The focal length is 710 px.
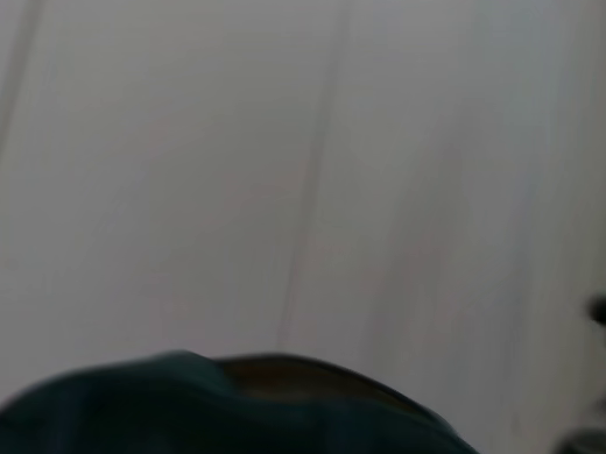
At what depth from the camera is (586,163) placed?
1545mm

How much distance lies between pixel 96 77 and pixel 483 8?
74.3 centimetres

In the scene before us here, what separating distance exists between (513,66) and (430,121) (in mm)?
304

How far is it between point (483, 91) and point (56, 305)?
804 mm

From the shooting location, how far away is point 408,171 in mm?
977

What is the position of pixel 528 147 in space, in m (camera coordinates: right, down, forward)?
(0.406, -0.144, 1.295)

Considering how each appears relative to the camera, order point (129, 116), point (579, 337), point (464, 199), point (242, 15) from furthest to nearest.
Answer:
1. point (579, 337)
2. point (464, 199)
3. point (242, 15)
4. point (129, 116)

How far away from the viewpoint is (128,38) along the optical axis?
61.4 cm

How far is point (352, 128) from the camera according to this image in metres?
0.87

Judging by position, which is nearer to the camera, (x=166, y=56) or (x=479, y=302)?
(x=166, y=56)

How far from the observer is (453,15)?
1.06 meters

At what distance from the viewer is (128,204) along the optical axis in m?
0.62

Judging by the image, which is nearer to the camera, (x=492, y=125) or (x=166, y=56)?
(x=166, y=56)

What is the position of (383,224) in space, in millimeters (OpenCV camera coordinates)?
(106, -4, 934)

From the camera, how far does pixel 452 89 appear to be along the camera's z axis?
1068 mm

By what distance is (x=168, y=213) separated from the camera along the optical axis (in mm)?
652

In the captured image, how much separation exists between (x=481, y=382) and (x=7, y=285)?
0.85 metres

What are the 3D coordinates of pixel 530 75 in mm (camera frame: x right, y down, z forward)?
(408, -273, 1292)

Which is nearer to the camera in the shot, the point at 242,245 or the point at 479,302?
the point at 242,245

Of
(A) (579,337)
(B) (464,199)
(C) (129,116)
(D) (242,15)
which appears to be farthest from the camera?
(A) (579,337)

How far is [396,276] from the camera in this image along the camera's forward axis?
3.167 ft

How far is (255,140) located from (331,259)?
18.8 cm

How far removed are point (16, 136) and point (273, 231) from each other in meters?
0.30
